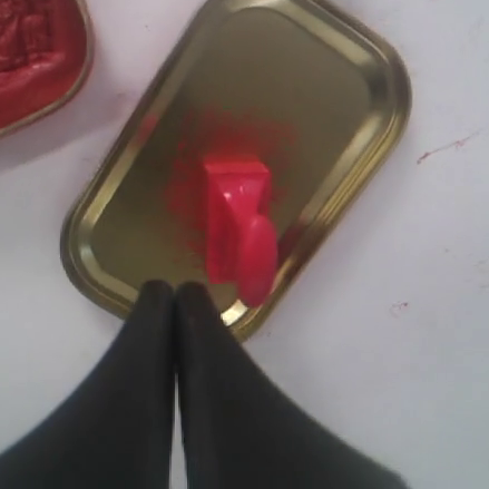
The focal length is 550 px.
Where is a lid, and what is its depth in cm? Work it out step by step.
Location: (292, 76)
Endpoints: (140, 102), (328, 233)
Apparent size = √((328 − 140)² + (233 − 102)²) = 229 px
Real size ≈ 8.7 cm
Distance from the camera = focal length × real size ÷ apparent size = 550 × 8.7 ÷ 229 = 20.9 cm
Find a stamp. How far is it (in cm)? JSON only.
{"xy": [237, 215], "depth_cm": 16.4}
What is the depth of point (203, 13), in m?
0.19
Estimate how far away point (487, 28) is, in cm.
19.8
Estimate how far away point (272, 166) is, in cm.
20.4
